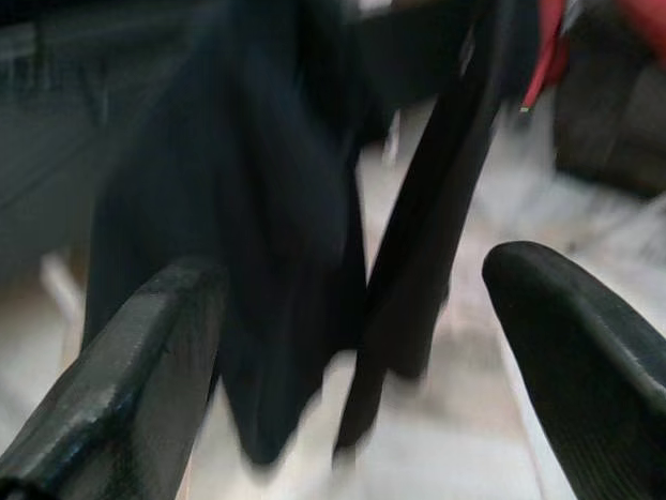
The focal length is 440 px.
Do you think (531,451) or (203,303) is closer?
(203,303)

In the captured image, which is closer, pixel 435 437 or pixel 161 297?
pixel 161 297

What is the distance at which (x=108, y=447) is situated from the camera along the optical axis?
0.066m

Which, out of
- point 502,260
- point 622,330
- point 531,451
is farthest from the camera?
point 531,451

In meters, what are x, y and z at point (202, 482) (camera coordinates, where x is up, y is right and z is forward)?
(-0.425, -0.238, 0.792)

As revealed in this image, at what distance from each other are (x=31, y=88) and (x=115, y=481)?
38.94 inches

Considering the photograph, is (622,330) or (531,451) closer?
(622,330)

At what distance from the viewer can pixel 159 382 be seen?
63mm

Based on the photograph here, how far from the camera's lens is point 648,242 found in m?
1.098

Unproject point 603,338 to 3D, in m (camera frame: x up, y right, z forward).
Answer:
(-0.013, 0.041, 0.065)

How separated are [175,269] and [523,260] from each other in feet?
0.235

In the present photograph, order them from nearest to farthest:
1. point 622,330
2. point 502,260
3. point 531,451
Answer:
point 622,330, point 502,260, point 531,451

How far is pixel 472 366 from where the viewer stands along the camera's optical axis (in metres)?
0.908

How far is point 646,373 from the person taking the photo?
57 mm

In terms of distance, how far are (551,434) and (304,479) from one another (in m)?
0.816

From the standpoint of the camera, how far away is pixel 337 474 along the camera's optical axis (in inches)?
31.26

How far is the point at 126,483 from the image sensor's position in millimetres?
69

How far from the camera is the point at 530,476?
0.776 m

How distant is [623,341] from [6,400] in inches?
45.42

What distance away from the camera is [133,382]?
61 mm

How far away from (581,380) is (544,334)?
12 mm

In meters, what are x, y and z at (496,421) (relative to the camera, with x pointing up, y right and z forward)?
(-0.331, 0.316, 0.837)

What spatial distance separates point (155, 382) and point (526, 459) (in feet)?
2.950
